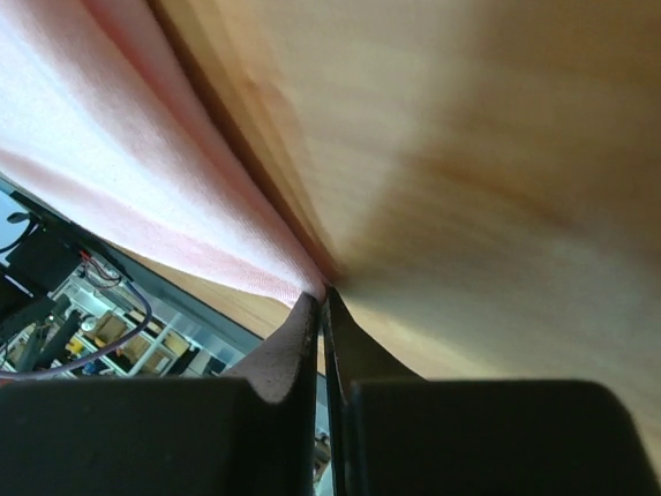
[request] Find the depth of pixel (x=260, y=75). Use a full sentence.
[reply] As far as I can tell, pixel (x=260, y=75) is 7.5 cm from the camera.
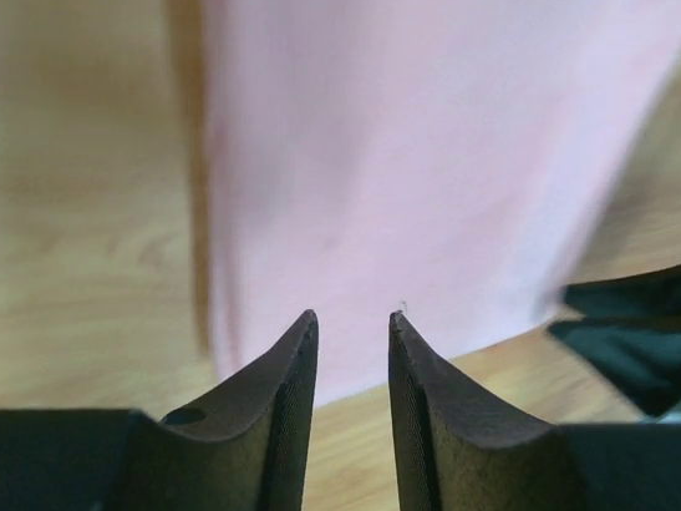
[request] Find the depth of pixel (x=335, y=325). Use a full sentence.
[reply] As far as I can tell, pixel (x=335, y=325) is 27.1 cm from the camera.
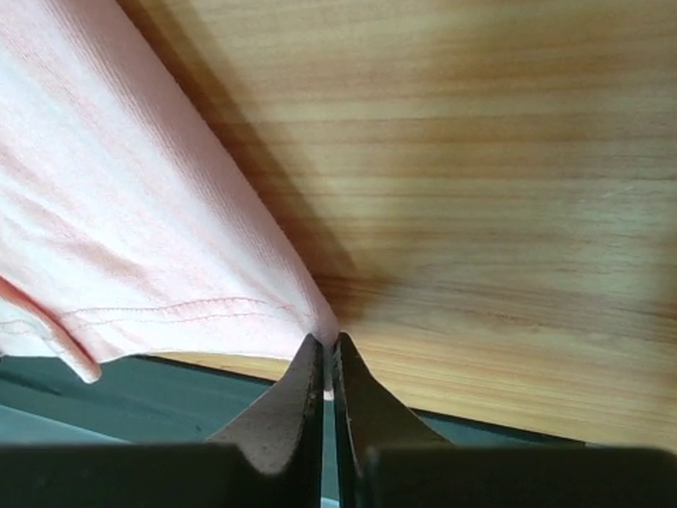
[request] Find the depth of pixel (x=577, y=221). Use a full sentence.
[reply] As far as I can tell, pixel (x=577, y=221) is 10.0 cm from the camera.
